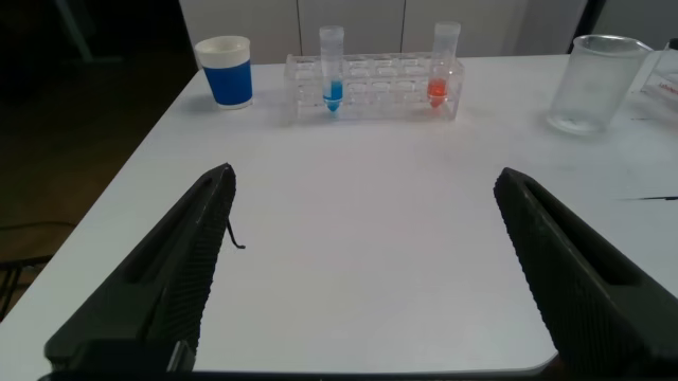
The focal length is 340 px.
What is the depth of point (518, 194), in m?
0.103
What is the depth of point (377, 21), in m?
1.300
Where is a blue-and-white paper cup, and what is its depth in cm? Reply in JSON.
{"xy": [222, 75], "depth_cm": 48.8}
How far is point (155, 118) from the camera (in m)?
2.084
